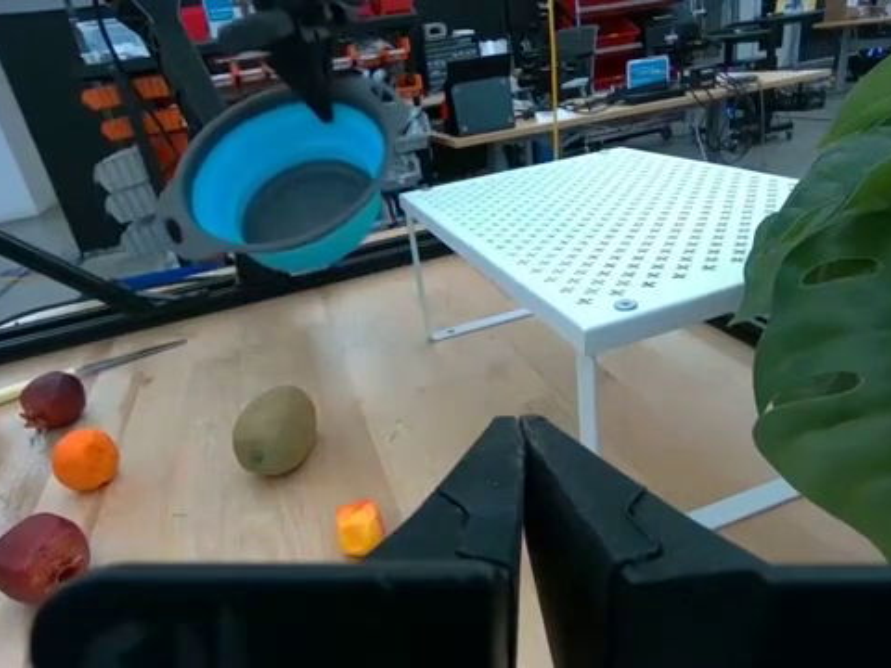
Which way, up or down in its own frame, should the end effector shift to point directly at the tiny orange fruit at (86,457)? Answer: down
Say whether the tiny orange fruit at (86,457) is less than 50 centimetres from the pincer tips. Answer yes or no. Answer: yes
